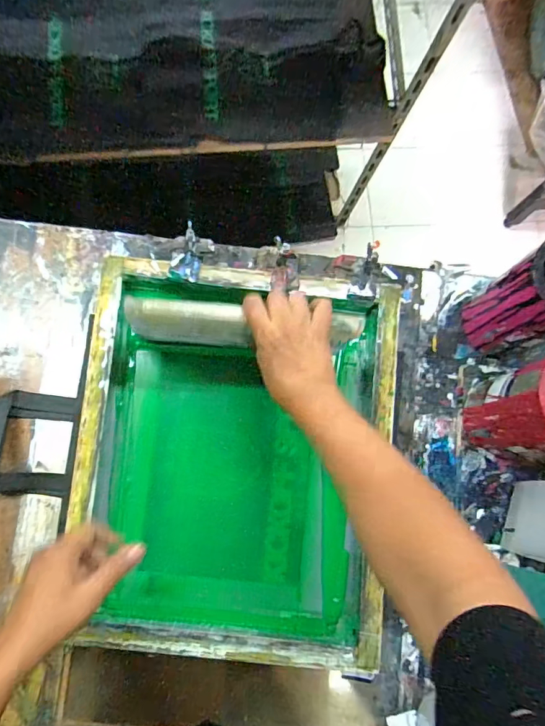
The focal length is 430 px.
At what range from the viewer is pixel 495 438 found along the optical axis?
0.622 meters

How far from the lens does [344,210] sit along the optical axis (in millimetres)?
1639

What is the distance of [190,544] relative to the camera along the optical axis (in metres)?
0.546

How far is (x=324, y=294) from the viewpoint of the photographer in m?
0.622

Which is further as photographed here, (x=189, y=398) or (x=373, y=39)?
(x=373, y=39)

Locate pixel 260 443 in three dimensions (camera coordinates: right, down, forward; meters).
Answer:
(-0.021, 0.114, 0.587)

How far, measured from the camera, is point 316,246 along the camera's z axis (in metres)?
1.693

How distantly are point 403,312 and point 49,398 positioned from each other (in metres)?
0.519

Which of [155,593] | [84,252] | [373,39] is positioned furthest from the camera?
[373,39]

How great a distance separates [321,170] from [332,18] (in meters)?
0.509

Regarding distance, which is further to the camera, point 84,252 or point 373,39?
point 373,39

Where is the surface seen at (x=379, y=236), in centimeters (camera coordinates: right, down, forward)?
(38.0, -44.8, 180.9)

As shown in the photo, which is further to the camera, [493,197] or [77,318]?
[493,197]

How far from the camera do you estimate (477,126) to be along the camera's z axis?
1.941 m

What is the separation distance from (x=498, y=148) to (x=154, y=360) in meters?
1.799

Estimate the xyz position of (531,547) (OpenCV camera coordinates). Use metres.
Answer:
(0.318, 0.235, 0.549)

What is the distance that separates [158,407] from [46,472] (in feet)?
0.572

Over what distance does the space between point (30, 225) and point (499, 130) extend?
1.807 m

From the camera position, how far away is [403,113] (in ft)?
4.123

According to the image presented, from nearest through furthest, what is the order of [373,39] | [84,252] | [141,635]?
[141,635]
[84,252]
[373,39]

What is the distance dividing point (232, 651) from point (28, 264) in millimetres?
597

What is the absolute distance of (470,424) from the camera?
2.077 ft

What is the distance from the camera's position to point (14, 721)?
0.435 m
